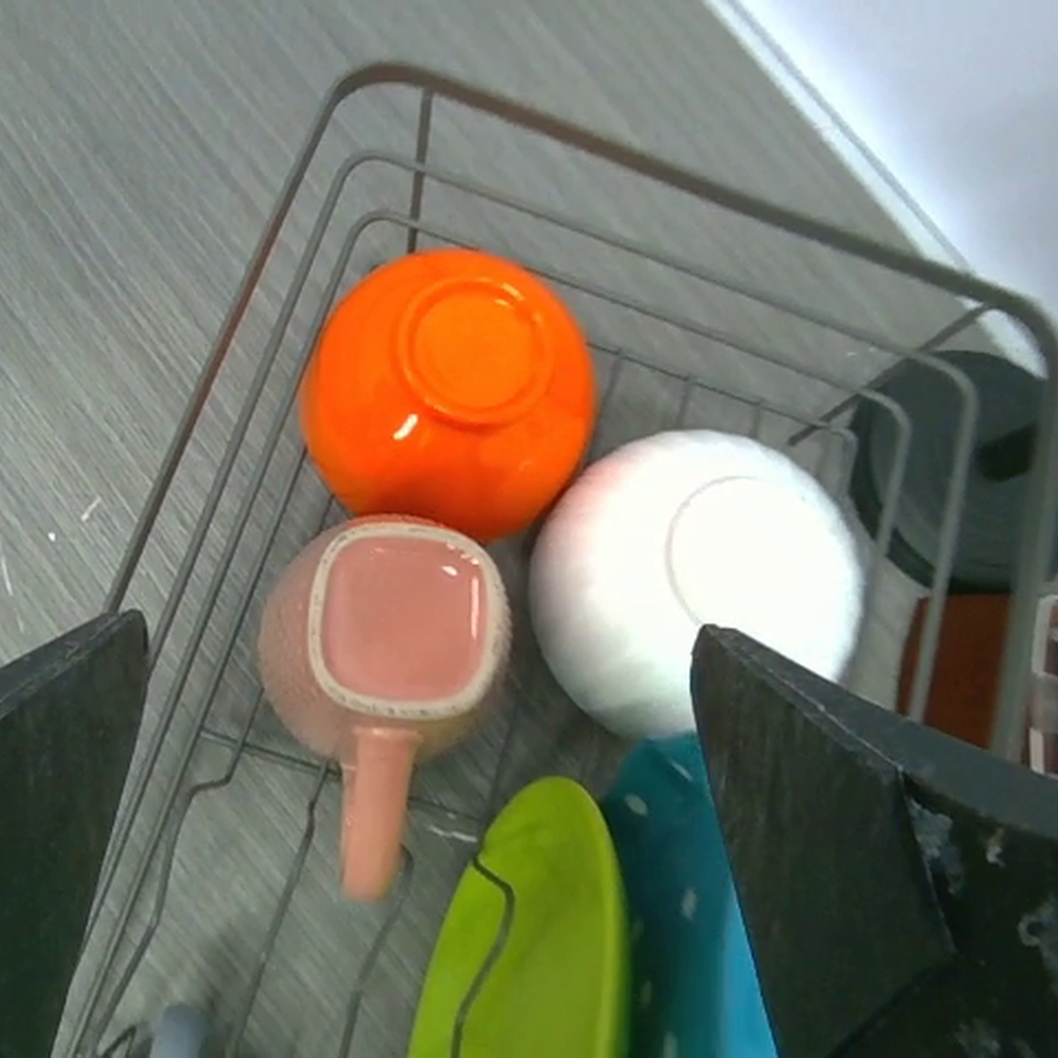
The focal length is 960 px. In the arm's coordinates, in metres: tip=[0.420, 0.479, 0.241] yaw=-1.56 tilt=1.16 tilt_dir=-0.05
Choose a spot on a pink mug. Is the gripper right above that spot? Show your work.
Pink mug: pixel (384, 629)
Where the gripper would land: (368, 697)
Offset right in the picture ≈ 0.004 m
Offset up in the picture ≈ 0.017 m
Picture right, in the arm's axes = (cos(yaw), sin(yaw)) = (cos(-1.56), sin(-1.56)) = (0.011, -1.000)
Picture up, in the arm's axes = (-sin(yaw), cos(yaw)) = (1.000, 0.011)
Move = offset right × picture right + offset up × picture up = 0.004 × (0.011, -1.000) + 0.017 × (1.000, 0.011) = (0.017, -0.004) m
Target = tip + move = (0.420, 0.479) + (0.017, -0.004) = (0.437, 0.475) m
Distance to move = √(0.017² + (-0.004)²) = 0.017 m
Lined up (within 0.02 m)? 0.017 < 0.02, so yes
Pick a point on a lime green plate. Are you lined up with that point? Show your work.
Lime green plate: pixel (538, 937)
Where the gripper would land: (368, 697)
Offset right in the picture ≈ 0.052 m
Offset up in the picture ≈ -0.063 m
Picture right, in the arm's axes = (cos(yaw), sin(yaw)) = (cos(-1.56), sin(-1.56)) = (0.011, -1.000)
Picture up, in the arm's axes = (-sin(yaw), cos(yaw)) = (1.000, 0.011)
Move = offset right × picture right + offset up × picture up = 0.052 × (0.011, -1.000) + (-0.063) × (1.000, 0.011) = (-0.062, -0.053) m
Target = tip + move = (0.420, 0.479) + (-0.062, -0.053) = (0.358, 0.426) m
Distance to move = √((-0.062)² + (-0.053)²) = 0.082 m
Lined up (within 0.02 m)? 0.082 ≥ 0.02, so no
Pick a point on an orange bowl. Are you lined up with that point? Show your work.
Orange bowl: pixel (450, 384)
Where the gripper would land: (368, 697)
Offset right in the picture ≈ 0.028 m
Offset up in the picture ≈ 0.104 m
Picture right, in the arm's axes = (cos(yaw), sin(yaw)) = (cos(-1.56), sin(-1.56)) = (0.011, -1.000)
Picture up, in the arm's axes = (-sin(yaw), cos(yaw)) = (1.000, 0.011)
Move = offset right × picture right + offset up × picture up = 0.028 × (0.011, -1.000) + 0.104 × (1.000, 0.011) = (0.104, -0.027) m
Target = tip + move = (0.420, 0.479) + (0.104, -0.027) = (0.524, 0.452) m
Distance to move = √(0.104² + (-0.027)²) = 0.107 m
Lined up (within 0.02 m)? 0.107 ≥ 0.02, so no
